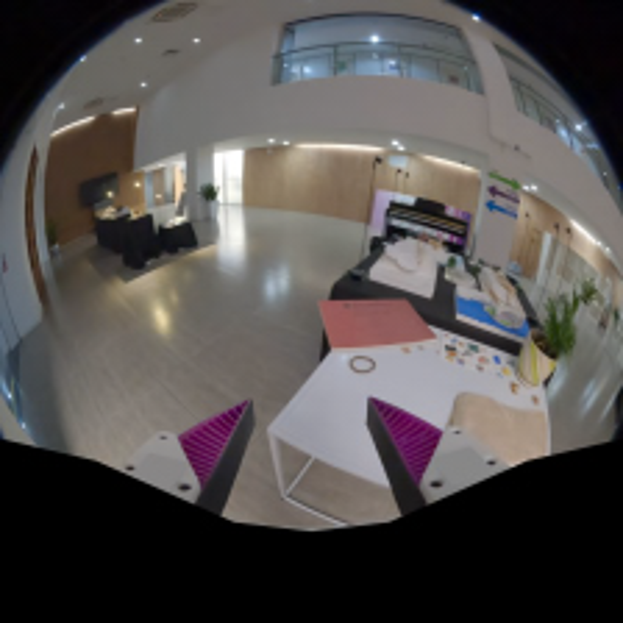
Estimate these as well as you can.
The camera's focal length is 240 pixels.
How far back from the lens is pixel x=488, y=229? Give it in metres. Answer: I'd estimate 2.77m.
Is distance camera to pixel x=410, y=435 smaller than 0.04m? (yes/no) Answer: No
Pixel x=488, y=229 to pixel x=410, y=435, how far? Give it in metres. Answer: That's roughly 3.94m.
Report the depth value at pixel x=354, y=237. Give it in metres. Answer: I'd say 4.63m.
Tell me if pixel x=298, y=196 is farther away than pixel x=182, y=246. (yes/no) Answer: Yes
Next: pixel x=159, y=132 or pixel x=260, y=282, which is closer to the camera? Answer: Pixel x=260, y=282 is closer to the camera.
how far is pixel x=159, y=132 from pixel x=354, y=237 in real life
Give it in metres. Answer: I'd say 5.59m.
